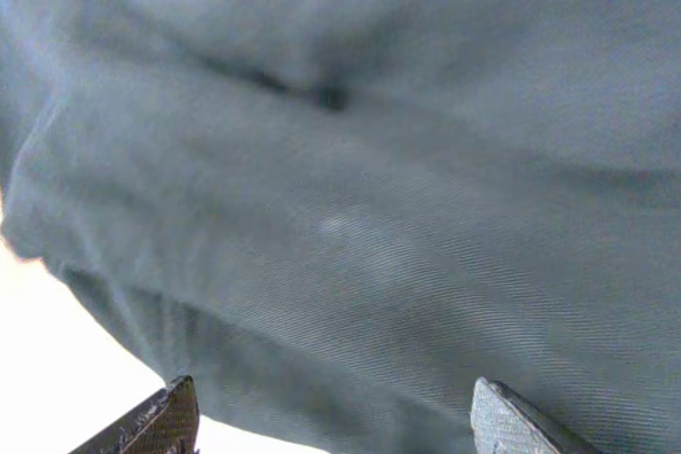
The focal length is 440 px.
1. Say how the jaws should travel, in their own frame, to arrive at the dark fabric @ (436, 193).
Right 30 millimeters, up 25 millimeters and forward 67 millimeters.
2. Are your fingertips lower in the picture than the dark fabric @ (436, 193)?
Yes.
